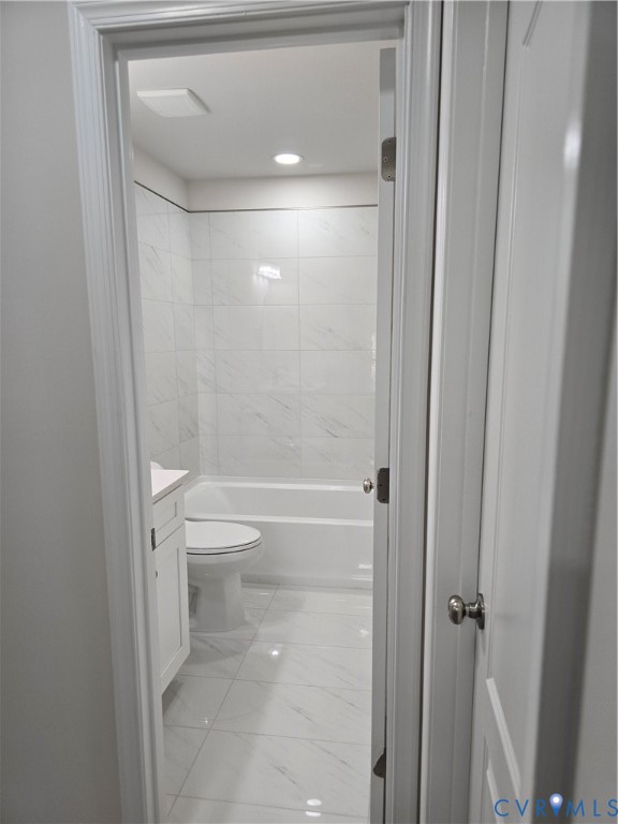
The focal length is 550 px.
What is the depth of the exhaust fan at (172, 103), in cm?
239.7
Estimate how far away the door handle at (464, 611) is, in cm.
104.3
